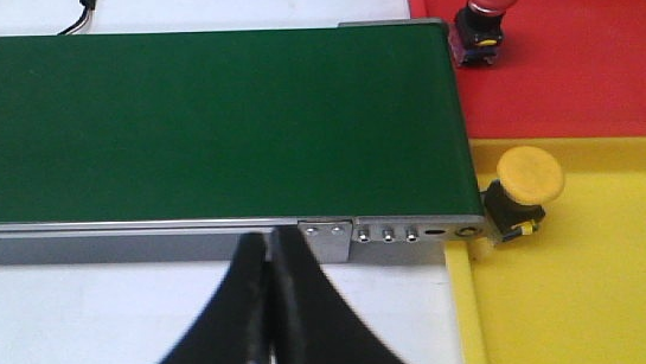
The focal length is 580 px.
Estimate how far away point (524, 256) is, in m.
0.40
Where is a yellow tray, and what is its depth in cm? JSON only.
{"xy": [551, 305], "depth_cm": 37.6}
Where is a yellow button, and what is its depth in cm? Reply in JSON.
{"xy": [531, 174], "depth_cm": 34.5}
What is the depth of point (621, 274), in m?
0.38
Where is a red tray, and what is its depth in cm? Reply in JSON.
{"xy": [568, 76], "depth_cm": 47.3}
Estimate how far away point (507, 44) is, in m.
0.49
